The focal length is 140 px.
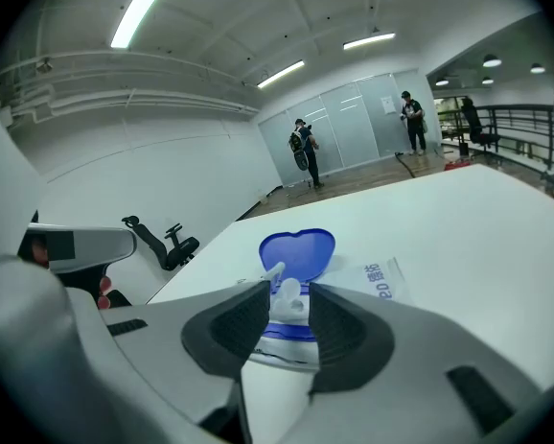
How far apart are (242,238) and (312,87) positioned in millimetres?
4776

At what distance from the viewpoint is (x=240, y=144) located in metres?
3.678

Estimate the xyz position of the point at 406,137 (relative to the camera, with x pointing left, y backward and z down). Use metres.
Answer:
(-3.496, -2.676, -2.262)

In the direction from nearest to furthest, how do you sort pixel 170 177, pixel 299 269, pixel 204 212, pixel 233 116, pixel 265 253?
pixel 299 269 < pixel 265 253 < pixel 170 177 < pixel 204 212 < pixel 233 116

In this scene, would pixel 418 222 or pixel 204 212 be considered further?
pixel 204 212

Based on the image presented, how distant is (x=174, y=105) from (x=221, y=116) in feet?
5.416

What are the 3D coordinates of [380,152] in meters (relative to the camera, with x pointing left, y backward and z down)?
(-2.866, -3.220, -1.916)

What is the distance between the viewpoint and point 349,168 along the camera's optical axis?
3.797 meters

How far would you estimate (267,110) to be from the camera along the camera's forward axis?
387.8 centimetres

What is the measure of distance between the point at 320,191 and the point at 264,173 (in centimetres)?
209.8

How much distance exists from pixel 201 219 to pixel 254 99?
13.723ft

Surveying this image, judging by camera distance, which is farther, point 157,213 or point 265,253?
point 157,213

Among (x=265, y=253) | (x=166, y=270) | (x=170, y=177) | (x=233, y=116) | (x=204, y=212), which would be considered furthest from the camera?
(x=233, y=116)

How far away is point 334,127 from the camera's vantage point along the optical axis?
341.3 cm

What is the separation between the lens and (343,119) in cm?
320.9

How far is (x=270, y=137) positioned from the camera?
4.314 m

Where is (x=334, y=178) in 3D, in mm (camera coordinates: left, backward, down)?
(-1469, -3398, -1093)

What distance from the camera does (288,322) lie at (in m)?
0.120

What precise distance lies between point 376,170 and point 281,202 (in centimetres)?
233.9

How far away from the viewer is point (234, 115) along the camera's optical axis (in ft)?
11.926

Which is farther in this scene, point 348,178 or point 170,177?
point 348,178

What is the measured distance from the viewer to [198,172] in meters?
2.629

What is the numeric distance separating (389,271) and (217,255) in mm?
388
